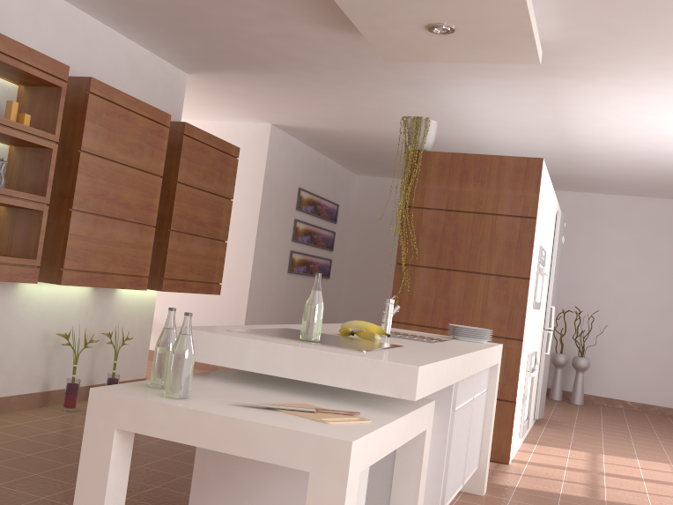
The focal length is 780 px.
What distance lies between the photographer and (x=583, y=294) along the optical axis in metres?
9.54

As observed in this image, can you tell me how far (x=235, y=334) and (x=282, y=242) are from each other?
577 centimetres

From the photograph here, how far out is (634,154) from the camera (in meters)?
7.11

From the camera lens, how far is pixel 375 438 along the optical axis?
80.2 inches

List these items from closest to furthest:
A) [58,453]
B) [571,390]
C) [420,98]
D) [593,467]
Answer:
[58,453] < [593,467] < [420,98] < [571,390]

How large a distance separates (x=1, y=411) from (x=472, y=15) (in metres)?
3.42

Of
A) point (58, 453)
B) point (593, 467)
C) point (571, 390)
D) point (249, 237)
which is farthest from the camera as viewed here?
point (571, 390)

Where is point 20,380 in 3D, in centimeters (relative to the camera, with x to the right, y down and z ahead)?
(-191, 77, 465)

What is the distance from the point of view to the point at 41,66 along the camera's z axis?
3.99 m

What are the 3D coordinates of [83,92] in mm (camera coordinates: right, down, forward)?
(-1452, -919, 4399)

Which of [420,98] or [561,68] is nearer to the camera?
[561,68]

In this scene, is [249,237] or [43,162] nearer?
[43,162]

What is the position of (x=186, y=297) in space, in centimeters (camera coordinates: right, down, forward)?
(-152, 45, 784)

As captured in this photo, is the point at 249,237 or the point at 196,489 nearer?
the point at 196,489

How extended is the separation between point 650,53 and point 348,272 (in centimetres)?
644

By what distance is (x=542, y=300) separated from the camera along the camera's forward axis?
6.48 metres

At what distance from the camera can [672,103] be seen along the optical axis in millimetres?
5336

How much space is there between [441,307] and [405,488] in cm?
270

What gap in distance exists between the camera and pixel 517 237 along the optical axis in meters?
5.19

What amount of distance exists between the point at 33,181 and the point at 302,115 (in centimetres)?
334

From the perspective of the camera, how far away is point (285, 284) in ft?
28.0

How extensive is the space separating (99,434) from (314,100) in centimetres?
477

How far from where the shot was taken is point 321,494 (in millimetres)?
1846
